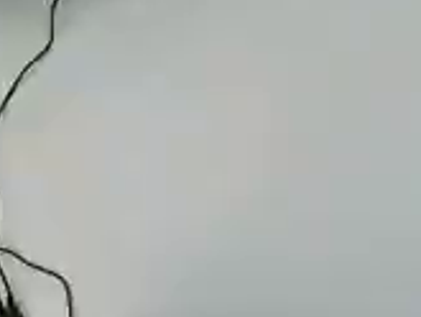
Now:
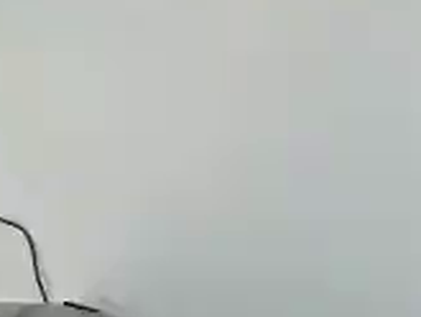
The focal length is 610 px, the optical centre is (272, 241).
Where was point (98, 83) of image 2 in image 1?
[139, 150]
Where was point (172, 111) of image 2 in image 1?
[204, 176]
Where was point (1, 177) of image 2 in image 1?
[46, 231]
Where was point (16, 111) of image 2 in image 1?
[64, 173]
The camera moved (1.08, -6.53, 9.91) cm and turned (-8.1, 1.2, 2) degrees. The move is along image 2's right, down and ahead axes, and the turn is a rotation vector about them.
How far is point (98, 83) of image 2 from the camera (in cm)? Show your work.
In image 1: (139, 150)
Lens distortion: small
Corrected for the turn = (139, 150) rotated by (8.1, -1.2, -2) degrees = (116, 64)
Disparity in y = 64 - 83 = -19 px
Pixels from centre = 64 - 241 = -177 px
Depth = (focal length * move down - pixels from centre * move ahead) / disparity = (610 * (-6.53) - (-177) * 9.91) / (-19) = (-3983.3 - (-1754.07)) / (-19) = -2229.23 / (-19) = 117.3 cm
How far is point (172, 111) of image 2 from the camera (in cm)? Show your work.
In image 1: (204, 176)
Lens distortion: small
Corrected for the turn = (204, 176) rotated by (8.1, -1.2, -2) degrees = (185, 89)
Disparity in y = 89 - 111 = -22 px
Pixels from centre = 89 - 241 = -152 px
Depth = (focal length * move down - pixels from centre * move ahead) / disparity = (610 * (-6.53) - (-152) * 9.91) / (-22) = (-3983.3 - (-1506.32)) / (-22) = -2476.98 / (-22) = 112.6 cm
